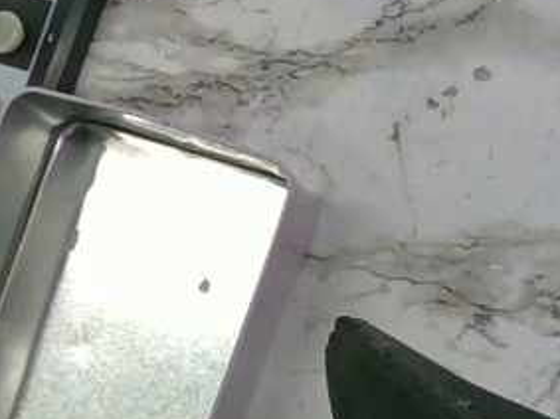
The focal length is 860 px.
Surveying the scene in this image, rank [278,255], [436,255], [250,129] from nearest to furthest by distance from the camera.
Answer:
[278,255], [436,255], [250,129]

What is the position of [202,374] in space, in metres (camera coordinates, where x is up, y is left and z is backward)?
(-0.062, 0.030, -0.322)

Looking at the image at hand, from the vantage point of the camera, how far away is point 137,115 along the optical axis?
1.031 feet

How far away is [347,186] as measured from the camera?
0.326m

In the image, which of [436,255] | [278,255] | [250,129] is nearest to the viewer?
[278,255]

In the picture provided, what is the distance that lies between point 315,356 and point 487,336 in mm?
58

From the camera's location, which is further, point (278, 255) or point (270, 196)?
point (270, 196)

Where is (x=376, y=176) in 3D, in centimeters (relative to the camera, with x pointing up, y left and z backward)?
(1.2, -3.3, -32.5)

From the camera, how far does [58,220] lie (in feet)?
1.124

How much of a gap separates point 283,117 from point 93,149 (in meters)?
0.078

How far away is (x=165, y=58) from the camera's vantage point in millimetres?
350

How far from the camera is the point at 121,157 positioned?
13.54 inches

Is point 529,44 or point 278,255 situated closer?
point 278,255

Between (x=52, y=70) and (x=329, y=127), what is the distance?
114 mm

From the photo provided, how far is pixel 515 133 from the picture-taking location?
0.319 meters

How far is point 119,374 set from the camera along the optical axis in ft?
1.078

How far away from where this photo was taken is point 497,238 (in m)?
0.314

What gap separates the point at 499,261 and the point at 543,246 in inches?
0.57

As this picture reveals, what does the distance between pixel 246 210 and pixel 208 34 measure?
2.95 inches

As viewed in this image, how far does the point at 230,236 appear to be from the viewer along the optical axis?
1.081 feet

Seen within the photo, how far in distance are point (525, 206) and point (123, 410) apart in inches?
6.39

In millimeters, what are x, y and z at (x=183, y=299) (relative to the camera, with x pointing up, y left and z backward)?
(-35, 38, -329)
